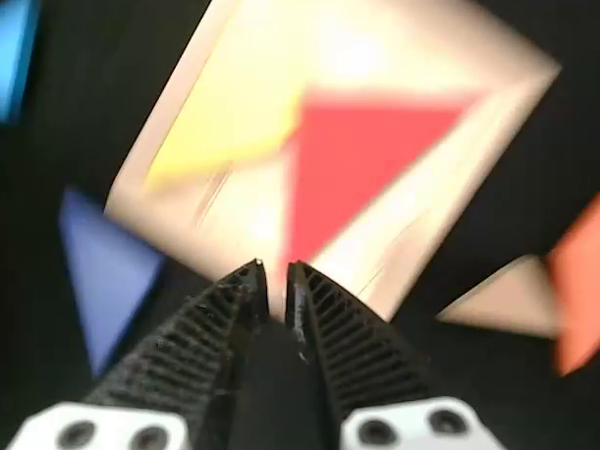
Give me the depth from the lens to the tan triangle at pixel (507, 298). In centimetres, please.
It's 17.7 cm away.

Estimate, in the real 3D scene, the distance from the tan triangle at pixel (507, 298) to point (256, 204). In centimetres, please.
10.6 cm

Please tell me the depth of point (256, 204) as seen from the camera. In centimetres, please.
Roughly 17.9 cm from the viewpoint.

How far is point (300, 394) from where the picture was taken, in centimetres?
It's roughly 18.6 cm from the lens.

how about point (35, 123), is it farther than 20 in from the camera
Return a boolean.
False

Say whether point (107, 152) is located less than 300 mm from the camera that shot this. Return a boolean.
True

